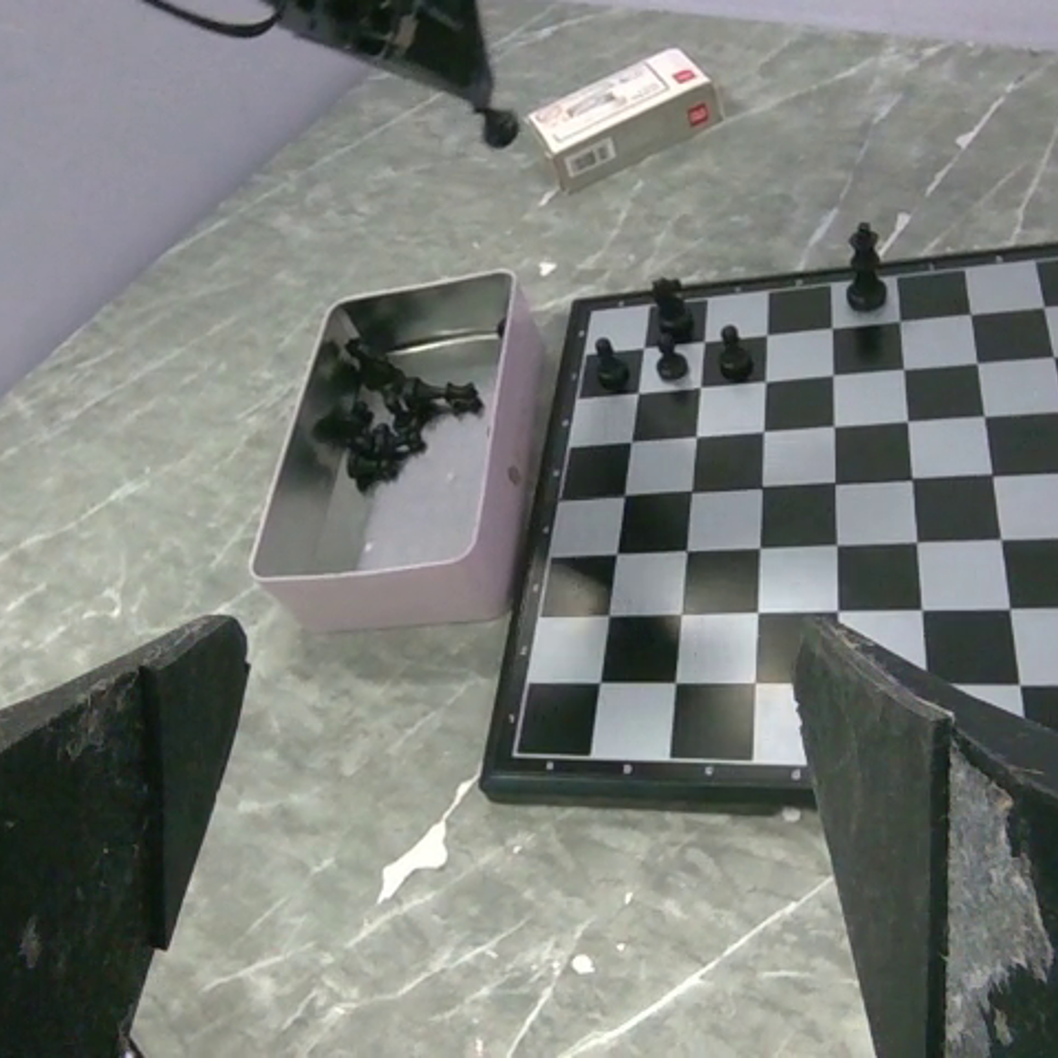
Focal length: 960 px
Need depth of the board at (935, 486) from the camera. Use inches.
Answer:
About 15.8 in.
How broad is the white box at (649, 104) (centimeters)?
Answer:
It's about 5.9 cm across.
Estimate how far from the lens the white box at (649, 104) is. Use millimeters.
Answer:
599 mm from the camera.
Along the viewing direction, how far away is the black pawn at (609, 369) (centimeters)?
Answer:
Somewhere near 49.0 cm.
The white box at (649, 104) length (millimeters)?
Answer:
Somewhere around 113 mm.
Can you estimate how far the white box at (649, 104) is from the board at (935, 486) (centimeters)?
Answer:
~33.2 cm
